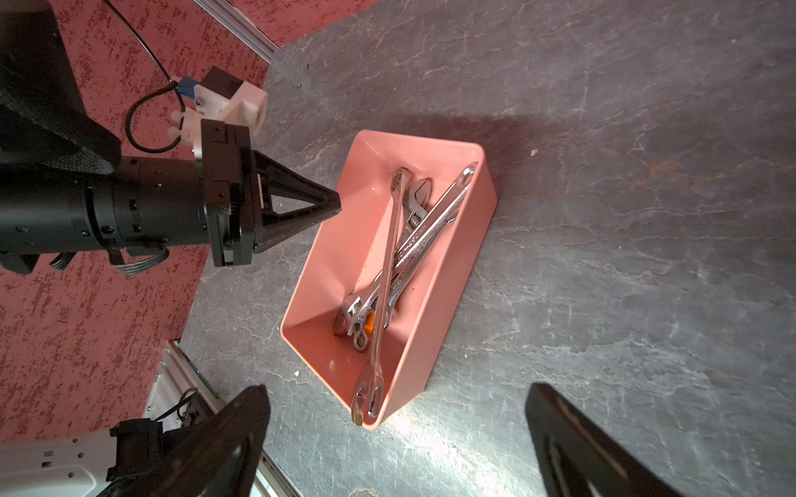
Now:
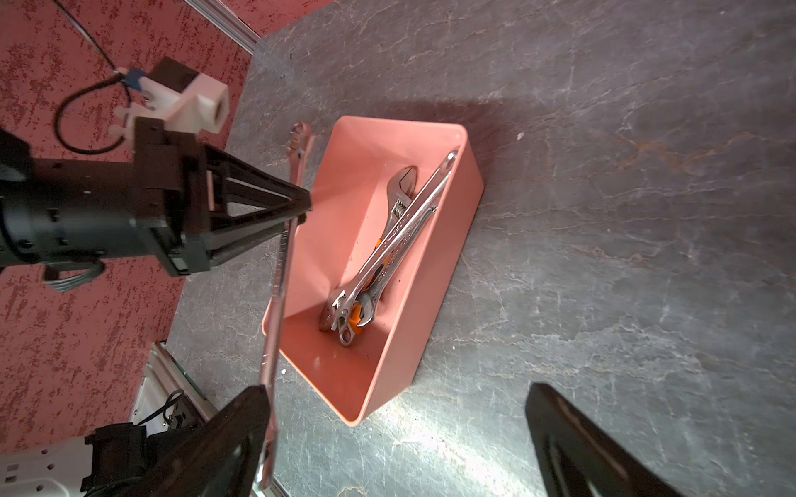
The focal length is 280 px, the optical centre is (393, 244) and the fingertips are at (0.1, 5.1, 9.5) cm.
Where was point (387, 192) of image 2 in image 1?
[403, 202]
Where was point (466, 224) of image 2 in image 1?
[480, 236]
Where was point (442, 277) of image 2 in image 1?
[456, 287]
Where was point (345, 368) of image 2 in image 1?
[359, 373]
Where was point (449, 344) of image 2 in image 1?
[461, 352]
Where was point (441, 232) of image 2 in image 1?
[457, 244]
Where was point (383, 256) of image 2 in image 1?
[399, 265]
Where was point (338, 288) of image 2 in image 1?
[353, 294]
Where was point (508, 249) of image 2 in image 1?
[521, 262]
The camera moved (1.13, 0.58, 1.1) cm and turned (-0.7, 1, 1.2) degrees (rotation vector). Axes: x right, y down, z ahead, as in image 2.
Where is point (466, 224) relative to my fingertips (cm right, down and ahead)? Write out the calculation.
In image 1: (480, 236)
Lens distortion: small
Corrected for the turn = (480, 236) rotated by (0.7, -1, -1.2) degrees = (474, 231)
Shift in x = 474 − 466 = 8 px, too small to triangulate
Depth ≈ 26.9 cm
Right of the camera = (x − centre x) × depth ÷ focal length = (466 − 393) × 26.9 ÷ 280 = 7.0 cm
Down from the camera = (y − centre y) × depth ÷ focal length = (224 − 244) × 26.9 ÷ 280 = -1.9 cm
Offset = (right, down, depth) − fingertips = (7.0, -1.9, 26.9) − (0.1, 5.1, 9.5) = (6.9, -7.0, 17.4) cm
Would closing now pinch that exact spot? no
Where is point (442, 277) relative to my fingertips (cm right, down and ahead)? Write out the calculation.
In image 1: (456, 287)
Lens distortion: small
Corrected for the turn = (456, 287) rotated by (0.7, -1, -1.2) degrees = (452, 282)
Shift in x = 452 − 442 = 10 px
Pixels from centre = 452 − 393 = 59 px
Depth = (focal length × move right − pixels from centre × move ahead) ÷ shift = (280 × 1.13 − 59 × 1.1) ÷ 10 = (316.4 − 64.9) ÷ 10 = 251.5 ÷ 10 = 25.1 cm
Right of the camera ≈ 4.5 cm
Down from the camera ≈ 2.8 cm
Offset = (right, down, depth) − fingertips = (4.5, 2.8, 25.1) − (0.1, 5.1, 9.5) = (4.4, -2.3, 15.6) cm
Would closing now pinch that exact spot? no
